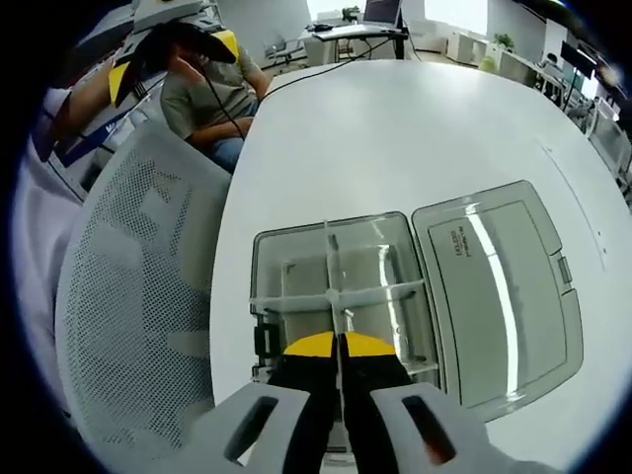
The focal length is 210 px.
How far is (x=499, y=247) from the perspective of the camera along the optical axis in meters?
0.11

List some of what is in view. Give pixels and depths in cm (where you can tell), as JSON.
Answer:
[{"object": "guide fixture", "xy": [269, 259], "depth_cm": 15.9}, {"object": "grey mesh chair", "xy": [129, 276]}, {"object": "thin clear divider", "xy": [328, 256]}]

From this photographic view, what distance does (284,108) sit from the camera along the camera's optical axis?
34.7cm

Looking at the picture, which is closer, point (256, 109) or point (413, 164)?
point (413, 164)

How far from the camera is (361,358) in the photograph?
0.08 meters

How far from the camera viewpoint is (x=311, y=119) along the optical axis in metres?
0.30

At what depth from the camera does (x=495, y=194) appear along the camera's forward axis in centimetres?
12.5

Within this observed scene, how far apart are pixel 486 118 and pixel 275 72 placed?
385.7 cm

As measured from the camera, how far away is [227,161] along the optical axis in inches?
27.20

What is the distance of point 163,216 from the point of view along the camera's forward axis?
18.8cm

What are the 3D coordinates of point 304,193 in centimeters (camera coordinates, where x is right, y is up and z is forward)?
(-3.0, 5.3, 22.8)

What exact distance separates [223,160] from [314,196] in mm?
675

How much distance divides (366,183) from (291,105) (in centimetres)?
27.1

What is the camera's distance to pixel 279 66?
9.406 ft

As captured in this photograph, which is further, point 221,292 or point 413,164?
point 413,164

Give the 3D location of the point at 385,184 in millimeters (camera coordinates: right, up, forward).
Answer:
(59, 61, 217)

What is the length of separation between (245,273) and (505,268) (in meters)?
0.22

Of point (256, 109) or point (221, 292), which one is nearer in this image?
point (221, 292)
